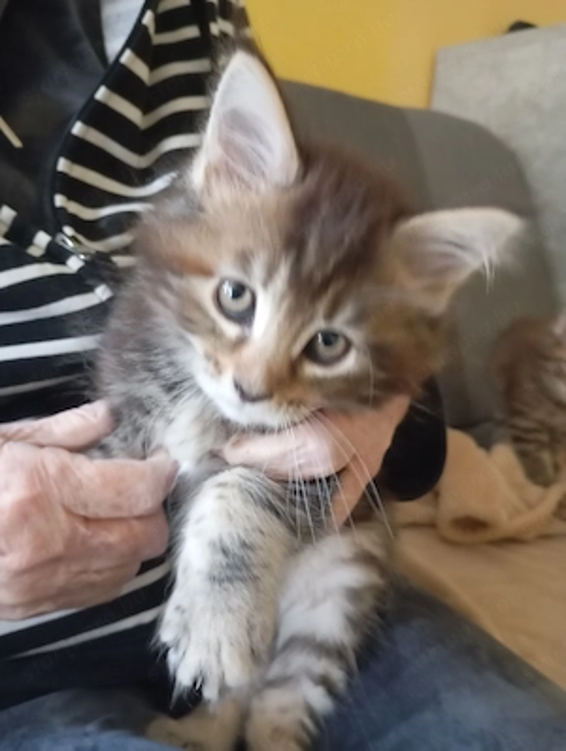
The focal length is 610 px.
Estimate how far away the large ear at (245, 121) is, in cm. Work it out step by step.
Opposite edges: (246, 51), (246, 184)
Physical span ≈ 6.2 cm
Span in the image = 184 − 51 = 133 px
Distance = focal length × physical span / span in the image = 610 × 6.2 / 133 = 28.4 cm
